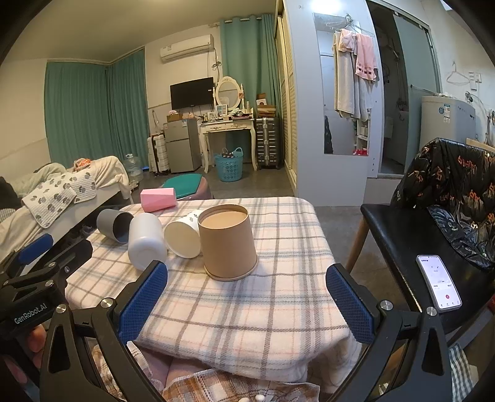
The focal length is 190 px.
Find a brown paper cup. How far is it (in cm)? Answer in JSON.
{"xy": [225, 233], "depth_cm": 24.0}
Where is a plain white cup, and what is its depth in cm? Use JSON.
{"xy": [147, 242], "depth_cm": 26.6}
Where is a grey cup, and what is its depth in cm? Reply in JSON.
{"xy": [112, 222], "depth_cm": 33.3}
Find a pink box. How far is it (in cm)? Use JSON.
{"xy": [153, 200], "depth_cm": 48.0}
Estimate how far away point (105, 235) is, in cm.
35.9
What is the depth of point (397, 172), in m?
1.417
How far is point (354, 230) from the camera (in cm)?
119.1
